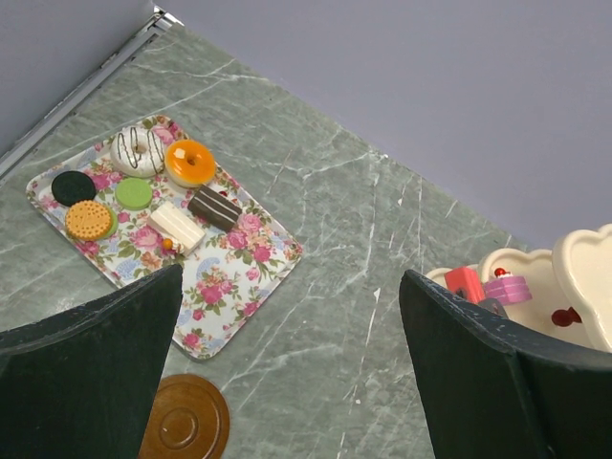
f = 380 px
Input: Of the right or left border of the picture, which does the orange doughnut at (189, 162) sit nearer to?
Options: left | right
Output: left
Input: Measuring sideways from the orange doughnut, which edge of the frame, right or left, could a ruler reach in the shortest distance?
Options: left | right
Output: left
